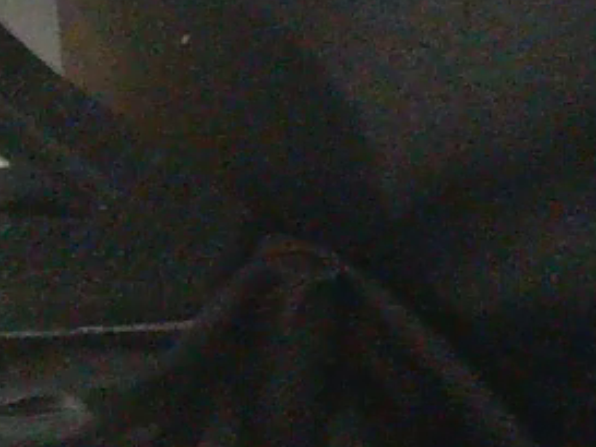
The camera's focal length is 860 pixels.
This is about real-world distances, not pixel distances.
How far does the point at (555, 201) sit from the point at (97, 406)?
roughly 5.1 centimeters
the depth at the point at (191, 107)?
roughly 10.4 centimeters
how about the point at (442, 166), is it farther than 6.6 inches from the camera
no
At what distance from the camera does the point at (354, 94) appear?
roughly 7.8 centimeters
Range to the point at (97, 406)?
roughly 9.0 centimeters
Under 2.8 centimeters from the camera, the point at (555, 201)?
no
